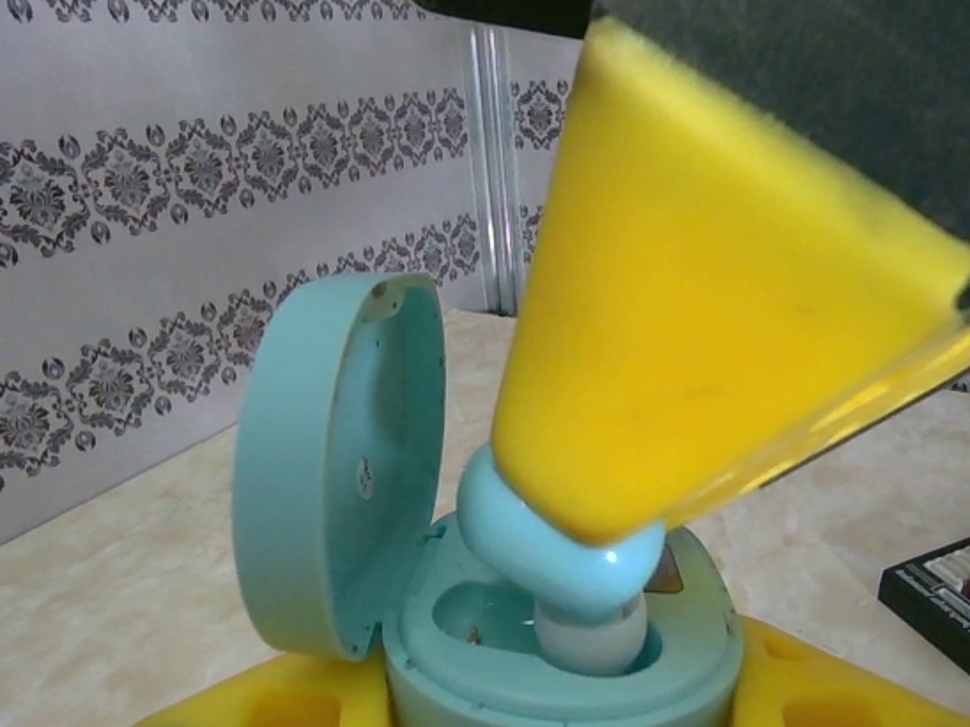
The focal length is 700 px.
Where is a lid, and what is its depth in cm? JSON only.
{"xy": [372, 423], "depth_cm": 9.0}
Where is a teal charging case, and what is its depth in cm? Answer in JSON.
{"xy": [347, 568], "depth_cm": 7.5}
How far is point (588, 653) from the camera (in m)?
0.067
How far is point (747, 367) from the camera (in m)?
0.050
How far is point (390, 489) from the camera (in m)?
0.095
